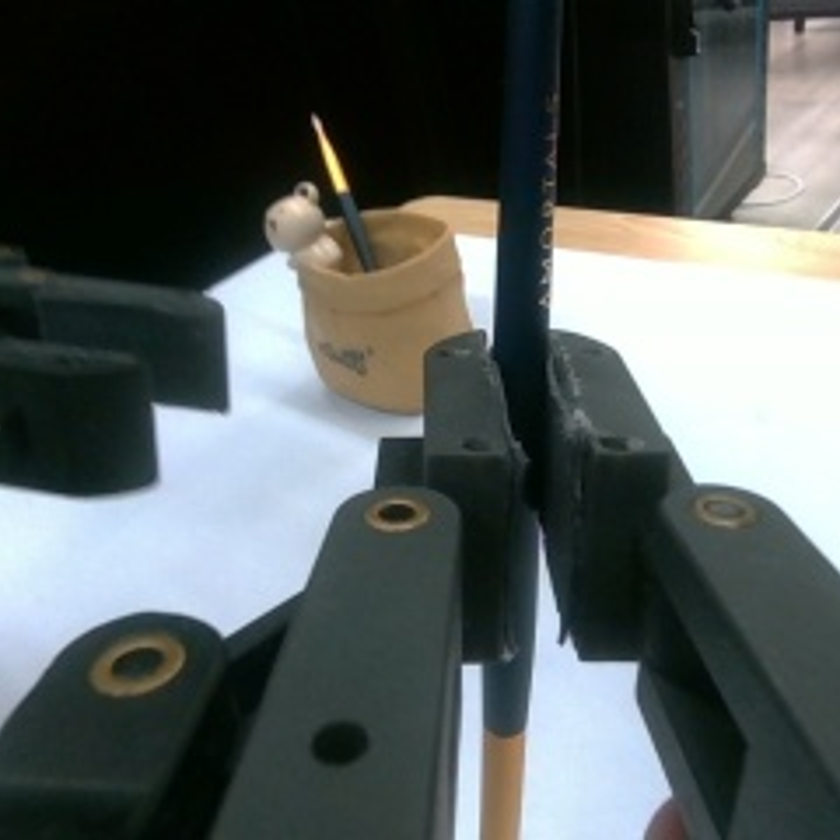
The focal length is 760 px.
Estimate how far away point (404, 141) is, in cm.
141.5
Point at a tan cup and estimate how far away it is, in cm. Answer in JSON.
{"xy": [383, 313], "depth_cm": 33.4}
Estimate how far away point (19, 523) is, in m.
0.36
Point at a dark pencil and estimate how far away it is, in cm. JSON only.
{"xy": [330, 155], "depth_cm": 37.8}
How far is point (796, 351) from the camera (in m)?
0.35
